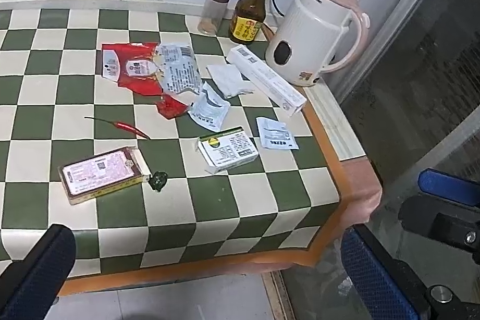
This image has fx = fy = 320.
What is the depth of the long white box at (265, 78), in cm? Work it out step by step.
Real size ≈ 16.0 cm
Endpoints: (231, 48), (300, 109)
Size in pixels = √((300 − 231)² + (109 − 48)²) = 92 px
Depth = focal length × real size / size in pixels = 320 × 16.0 / 92 = 55.7 cm
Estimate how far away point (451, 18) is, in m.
0.421
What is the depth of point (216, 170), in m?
0.417
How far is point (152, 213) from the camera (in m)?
0.365
